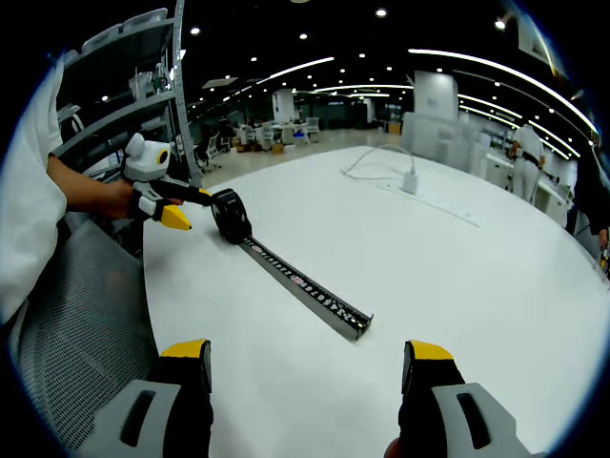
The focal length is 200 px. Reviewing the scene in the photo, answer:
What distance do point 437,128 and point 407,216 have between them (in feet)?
3.040

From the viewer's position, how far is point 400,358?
0.158m

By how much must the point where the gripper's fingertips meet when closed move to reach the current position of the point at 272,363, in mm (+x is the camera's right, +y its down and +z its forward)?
(-38, 53, 40)

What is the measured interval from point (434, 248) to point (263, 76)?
231.43 inches

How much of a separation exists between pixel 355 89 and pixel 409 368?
21.099 feet

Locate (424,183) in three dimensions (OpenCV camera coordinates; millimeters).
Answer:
(352, -177, 516)

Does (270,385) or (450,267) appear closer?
(270,385)

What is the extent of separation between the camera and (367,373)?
151 mm

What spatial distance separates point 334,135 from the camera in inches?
183.13

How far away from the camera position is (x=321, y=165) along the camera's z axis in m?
0.672

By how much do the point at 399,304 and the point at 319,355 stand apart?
10.8 centimetres

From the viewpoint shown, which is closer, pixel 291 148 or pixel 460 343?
pixel 460 343

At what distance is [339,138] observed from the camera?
444.5 cm

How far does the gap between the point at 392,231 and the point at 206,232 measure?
1.141 feet

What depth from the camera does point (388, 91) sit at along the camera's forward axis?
4170 millimetres

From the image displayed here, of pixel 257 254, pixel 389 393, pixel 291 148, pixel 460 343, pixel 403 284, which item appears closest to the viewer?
pixel 389 393

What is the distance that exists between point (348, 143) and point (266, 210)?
4.397 m

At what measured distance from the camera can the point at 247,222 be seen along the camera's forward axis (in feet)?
1.092

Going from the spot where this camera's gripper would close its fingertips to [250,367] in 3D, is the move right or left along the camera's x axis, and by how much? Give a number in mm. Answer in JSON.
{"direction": "left", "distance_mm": 59}

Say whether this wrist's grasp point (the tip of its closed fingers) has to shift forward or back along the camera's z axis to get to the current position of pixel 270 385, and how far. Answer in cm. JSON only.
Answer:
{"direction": "forward", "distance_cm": 2.1}

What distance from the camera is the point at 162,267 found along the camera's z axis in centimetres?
28.6

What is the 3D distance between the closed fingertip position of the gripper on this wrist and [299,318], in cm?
8.6

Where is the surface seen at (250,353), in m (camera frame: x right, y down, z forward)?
(-0.057, 0.110, 0.174)

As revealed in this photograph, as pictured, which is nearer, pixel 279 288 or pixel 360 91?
pixel 279 288

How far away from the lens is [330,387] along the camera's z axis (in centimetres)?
14.4

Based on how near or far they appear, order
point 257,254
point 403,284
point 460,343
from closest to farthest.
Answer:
point 460,343 < point 403,284 < point 257,254

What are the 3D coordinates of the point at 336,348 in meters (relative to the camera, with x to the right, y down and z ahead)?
(0.029, 0.103, 0.176)
